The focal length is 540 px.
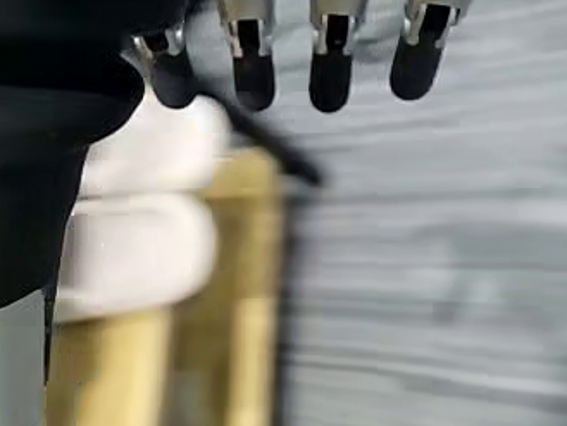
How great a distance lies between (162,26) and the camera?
0.07 meters

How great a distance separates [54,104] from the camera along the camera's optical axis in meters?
0.06

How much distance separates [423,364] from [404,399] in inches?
1.88

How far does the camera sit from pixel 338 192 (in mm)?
797

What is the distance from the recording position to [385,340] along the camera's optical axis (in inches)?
27.77

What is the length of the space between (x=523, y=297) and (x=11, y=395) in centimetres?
65.3

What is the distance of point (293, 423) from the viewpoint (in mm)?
736

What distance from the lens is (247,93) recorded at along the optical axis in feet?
0.66

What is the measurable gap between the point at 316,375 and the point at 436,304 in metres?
0.19

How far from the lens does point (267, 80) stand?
18.5 centimetres

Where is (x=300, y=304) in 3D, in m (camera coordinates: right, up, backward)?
(0.025, -0.129, -0.775)

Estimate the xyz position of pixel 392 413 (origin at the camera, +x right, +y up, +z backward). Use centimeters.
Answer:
(13.4, -24.5, -67.8)

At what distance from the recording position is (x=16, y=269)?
69mm

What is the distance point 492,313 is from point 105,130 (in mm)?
660

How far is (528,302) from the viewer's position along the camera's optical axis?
2.091 ft

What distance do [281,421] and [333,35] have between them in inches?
26.43

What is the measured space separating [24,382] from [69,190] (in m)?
0.03

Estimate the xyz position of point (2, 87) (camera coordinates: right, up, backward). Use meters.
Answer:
(-0.028, 0.013, -0.055)
